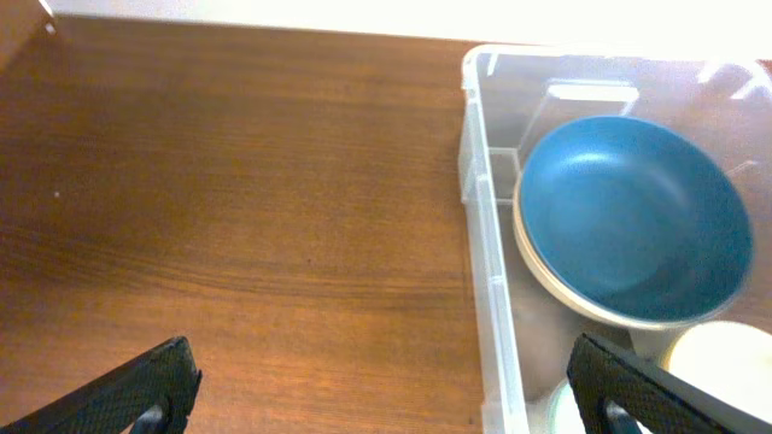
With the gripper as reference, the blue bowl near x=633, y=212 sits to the right.
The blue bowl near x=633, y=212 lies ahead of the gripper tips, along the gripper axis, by 291 mm.
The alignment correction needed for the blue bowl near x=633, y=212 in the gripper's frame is 253 mm to the right and 99 mm down.
